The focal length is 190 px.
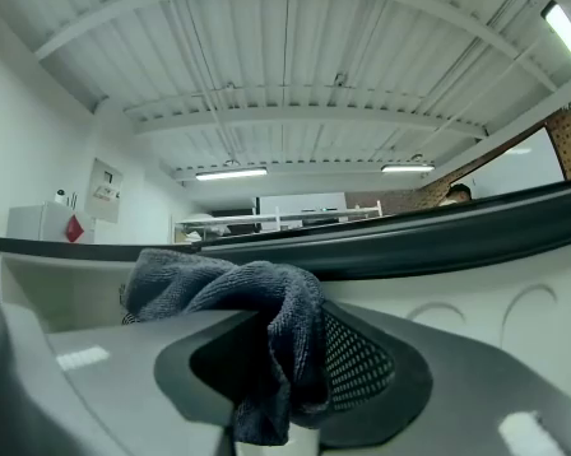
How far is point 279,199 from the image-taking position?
12.715 ft

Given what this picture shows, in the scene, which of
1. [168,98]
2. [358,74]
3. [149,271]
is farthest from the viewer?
[168,98]

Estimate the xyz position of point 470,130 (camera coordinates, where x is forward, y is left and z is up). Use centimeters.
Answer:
(212.6, -307.8, 155.0)

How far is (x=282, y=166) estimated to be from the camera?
3.585 meters

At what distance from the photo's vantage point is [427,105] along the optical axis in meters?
1.902

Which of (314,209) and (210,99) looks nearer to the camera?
(210,99)

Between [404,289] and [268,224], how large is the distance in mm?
3728

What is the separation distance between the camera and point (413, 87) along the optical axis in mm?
1646

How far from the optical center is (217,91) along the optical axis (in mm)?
1769

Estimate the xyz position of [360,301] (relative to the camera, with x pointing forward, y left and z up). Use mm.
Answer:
(110, -45, -45)

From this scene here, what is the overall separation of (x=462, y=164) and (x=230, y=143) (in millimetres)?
4178

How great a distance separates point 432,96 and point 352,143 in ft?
4.698

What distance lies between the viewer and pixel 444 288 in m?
0.085

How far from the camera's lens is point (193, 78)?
61.21 inches

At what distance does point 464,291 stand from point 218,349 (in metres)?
0.122

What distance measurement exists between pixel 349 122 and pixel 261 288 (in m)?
2.656

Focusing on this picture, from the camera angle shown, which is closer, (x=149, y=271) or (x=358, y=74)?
(x=149, y=271)

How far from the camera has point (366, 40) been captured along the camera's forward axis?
115.3 cm

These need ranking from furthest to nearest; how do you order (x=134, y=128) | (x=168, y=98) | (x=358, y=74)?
(x=134, y=128) > (x=168, y=98) > (x=358, y=74)

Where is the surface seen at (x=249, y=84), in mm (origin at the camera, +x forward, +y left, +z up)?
(1725, 414, 1525)

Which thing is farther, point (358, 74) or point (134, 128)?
point (134, 128)

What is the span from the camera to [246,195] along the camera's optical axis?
12.631ft
